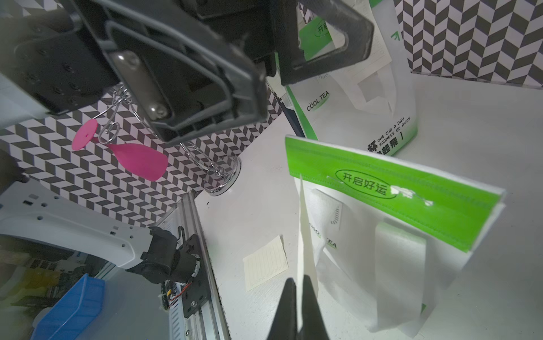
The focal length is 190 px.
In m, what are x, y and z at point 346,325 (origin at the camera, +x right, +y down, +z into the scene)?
(0.093, 0.206, 0.283)

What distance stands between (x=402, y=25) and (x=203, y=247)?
717mm

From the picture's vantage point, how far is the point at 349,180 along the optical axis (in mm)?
116

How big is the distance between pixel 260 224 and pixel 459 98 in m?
0.507

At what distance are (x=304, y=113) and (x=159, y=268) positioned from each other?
41.2cm

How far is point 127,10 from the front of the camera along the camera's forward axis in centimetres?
6.6

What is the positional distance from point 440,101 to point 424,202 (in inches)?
18.13

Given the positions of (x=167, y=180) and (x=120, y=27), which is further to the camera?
(x=167, y=180)

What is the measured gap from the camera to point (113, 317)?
1.736 feet

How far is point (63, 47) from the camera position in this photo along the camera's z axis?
9.9cm

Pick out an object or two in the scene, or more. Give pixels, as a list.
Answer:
- green top band (381,191)
- cream receipt (303,236)

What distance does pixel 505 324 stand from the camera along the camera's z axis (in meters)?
0.217

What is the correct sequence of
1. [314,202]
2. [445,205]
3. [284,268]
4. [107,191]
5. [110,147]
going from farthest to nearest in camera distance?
[107,191] → [110,147] → [284,268] → [314,202] → [445,205]

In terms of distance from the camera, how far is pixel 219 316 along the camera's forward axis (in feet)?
1.264

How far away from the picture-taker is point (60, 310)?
24.77 inches

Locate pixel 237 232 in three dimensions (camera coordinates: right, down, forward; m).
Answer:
(-0.115, 0.131, 0.477)

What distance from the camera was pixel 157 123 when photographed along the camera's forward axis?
101mm

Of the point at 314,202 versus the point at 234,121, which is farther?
the point at 314,202
